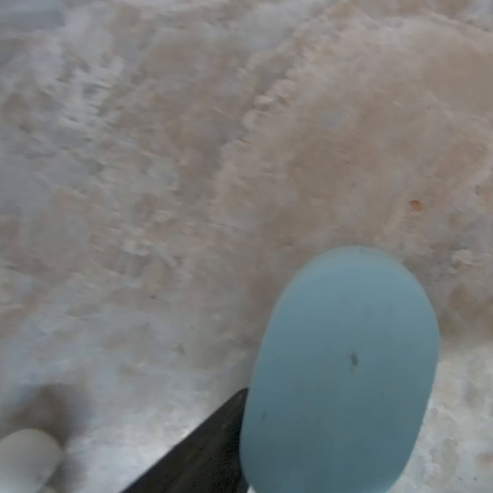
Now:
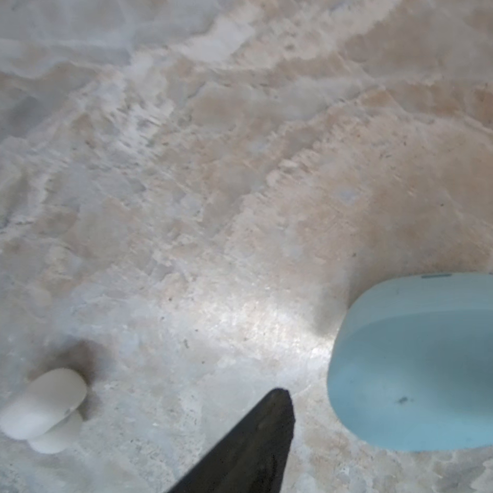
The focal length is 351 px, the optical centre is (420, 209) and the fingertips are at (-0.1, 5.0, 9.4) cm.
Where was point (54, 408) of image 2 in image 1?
[19, 479]
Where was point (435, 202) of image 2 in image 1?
[422, 106]
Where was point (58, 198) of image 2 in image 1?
out of view
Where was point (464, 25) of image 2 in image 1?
out of view
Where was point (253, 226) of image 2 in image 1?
[238, 181]
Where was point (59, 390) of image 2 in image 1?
[23, 455]
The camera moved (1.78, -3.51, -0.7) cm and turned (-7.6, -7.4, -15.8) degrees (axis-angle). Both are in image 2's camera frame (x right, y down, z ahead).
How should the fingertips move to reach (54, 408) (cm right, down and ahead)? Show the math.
Same point in image 1: (19, 479)
Lens distortion: small
With the camera's turn undone = (19, 479) rotated by (7.6, 7.4, 15.8) degrees = (90, 296)
Parallax in y = 296 - 408 = -112 px
Pixels from centre = 296 - 209 = 87 px
Depth = (focal length * move down - pixels from centre * move ahead) / parallax = (351 * (-3.51) - 87 * (-0.7)) / (-112) = (-1232.01 - (-60.9)) / (-112) = -1171.11 / (-112) = 10.5 cm
Right of the camera ~ -11.0 cm
Down from the camera ~ 5.6 cm
From the fingertips = (right, down, depth) - fingertips = (-11.0, 5.6, 10.5) - (-0.1, 5.0, 9.4) = (-10.9, 0.6, 1.1) cm
Between the fingers? no
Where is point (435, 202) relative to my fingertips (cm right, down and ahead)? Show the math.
Same point in image 1: (422, 106)
Lens distortion: small
With the camera's turn undone = (422, 106) rotated by (7.6, 7.4, 15.8) degrees = (505, 63)
Parallax in y = 63 - 202 = -139 px
Pixels from centre = 63 - 209 = -146 px
Depth = (focal length * move down - pixels from centre * move ahead) / parallax = (351 * (-3.51) - (-146) * (-0.7)) / (-139) = (-1232.01 - 102.2) / (-139) = -1334.21 / (-139) = 9.6 cm
Right of the camera = (x - centre x) * depth / focal length = (435 - 420) * 9.6 / 351 = 0.4 cm
Down from the camera = (y - centre y) * depth / focal length = (202 - 209) * 9.6 / 351 = -0.2 cm
From the fingertips = (right, down, depth) - fingertips = (0.4, -0.2, 9.6) - (-0.1, 5.0, 9.4) = (0.5, -5.2, 0.2) cm
Between the fingers? no
